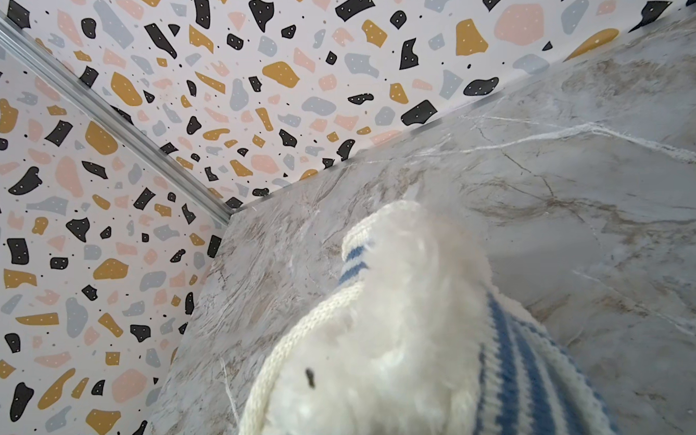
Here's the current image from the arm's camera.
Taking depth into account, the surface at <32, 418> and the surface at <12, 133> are eighteen inches apart.
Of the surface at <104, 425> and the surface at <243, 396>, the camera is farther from the surface at <104, 425>.
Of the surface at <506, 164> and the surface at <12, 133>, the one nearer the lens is the surface at <506, 164>.
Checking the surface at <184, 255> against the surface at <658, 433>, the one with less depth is the surface at <658, 433>.
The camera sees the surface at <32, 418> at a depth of twenty inches.
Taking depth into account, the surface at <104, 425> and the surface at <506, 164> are twenty-nine inches apart.
